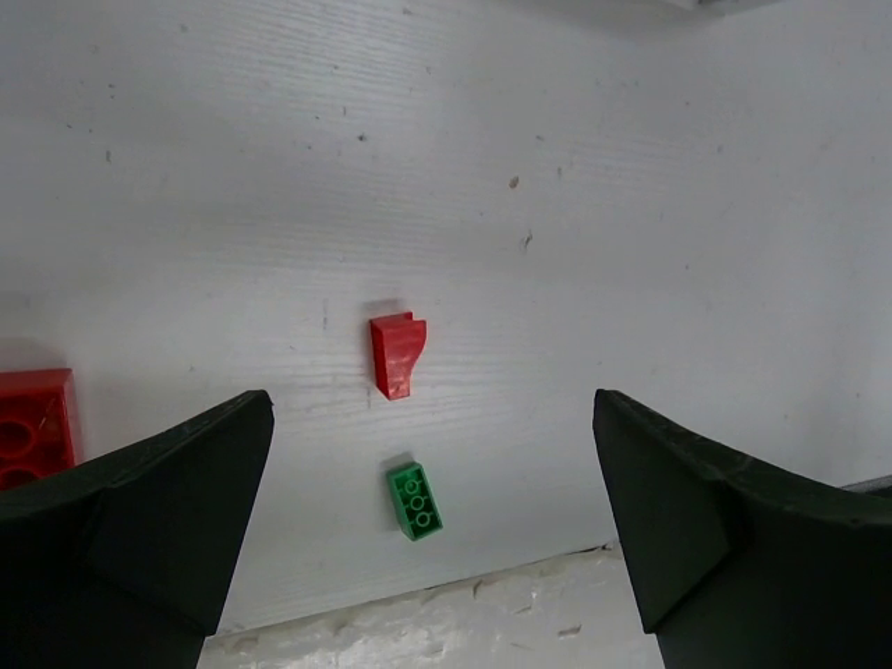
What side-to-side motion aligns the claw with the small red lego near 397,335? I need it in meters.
0.015 m to the left
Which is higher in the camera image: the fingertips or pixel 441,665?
the fingertips
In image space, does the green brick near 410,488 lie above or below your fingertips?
below
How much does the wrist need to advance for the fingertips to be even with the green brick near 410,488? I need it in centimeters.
~2.5 cm
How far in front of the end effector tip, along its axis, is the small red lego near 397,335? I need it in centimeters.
~5.9 cm
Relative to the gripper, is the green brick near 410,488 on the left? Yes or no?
yes
